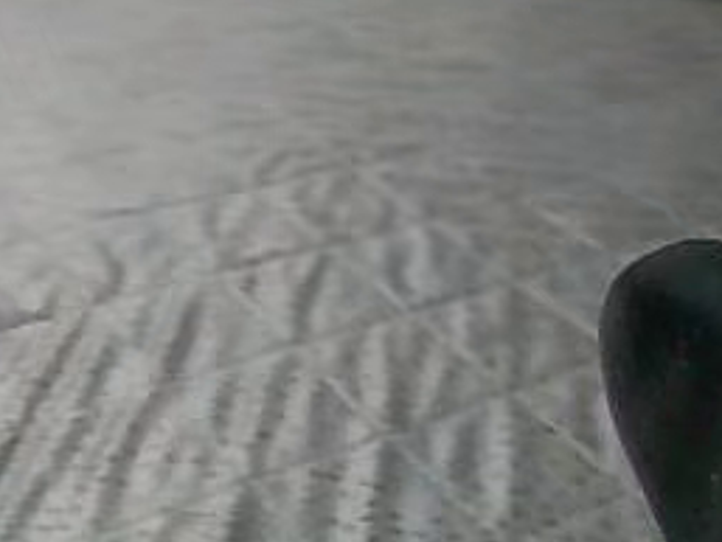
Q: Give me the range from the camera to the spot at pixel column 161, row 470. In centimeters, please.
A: Around 63.3 cm
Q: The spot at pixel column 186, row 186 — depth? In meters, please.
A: Around 0.891 m
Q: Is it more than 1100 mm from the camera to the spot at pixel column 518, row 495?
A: No
